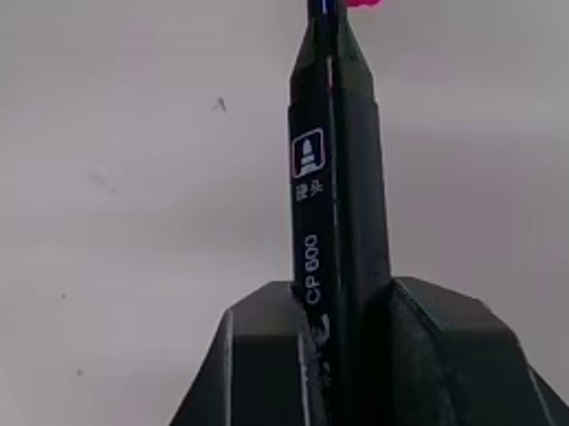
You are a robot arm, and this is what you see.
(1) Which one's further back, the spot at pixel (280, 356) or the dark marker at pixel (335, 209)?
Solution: The dark marker at pixel (335, 209).
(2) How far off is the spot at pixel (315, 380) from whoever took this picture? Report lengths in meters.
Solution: Approximately 0.073 m.
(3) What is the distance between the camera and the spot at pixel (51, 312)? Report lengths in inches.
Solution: Approximately 7.3 in.
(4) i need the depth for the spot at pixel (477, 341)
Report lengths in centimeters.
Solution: Approximately 7.5 cm.
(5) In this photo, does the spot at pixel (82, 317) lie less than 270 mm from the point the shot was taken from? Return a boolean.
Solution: True
